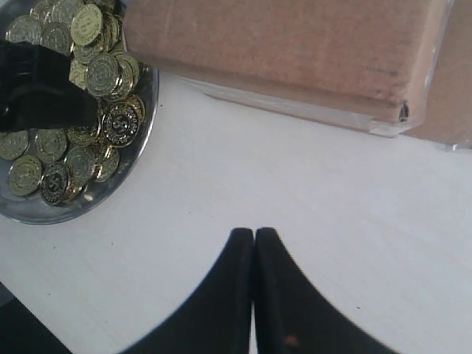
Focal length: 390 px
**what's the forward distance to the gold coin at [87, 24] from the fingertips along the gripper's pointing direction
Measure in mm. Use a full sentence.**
Along the tool axis, the gold coin at [87, 24] sits beyond the tool tip by 232 mm.

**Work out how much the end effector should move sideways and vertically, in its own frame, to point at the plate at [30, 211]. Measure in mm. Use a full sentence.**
The sideways and vertical offset from the gripper's axis to the plate at [30, 211] is 173 mm left and 83 mm down.

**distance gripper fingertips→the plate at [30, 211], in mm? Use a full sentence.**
The distance separating the plate at [30, 211] from the fingertips is 261 mm.

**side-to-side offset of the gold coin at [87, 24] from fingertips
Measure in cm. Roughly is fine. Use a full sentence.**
The horizontal offset in the image from the tool tip to the gold coin at [87, 24] is 13 cm left.

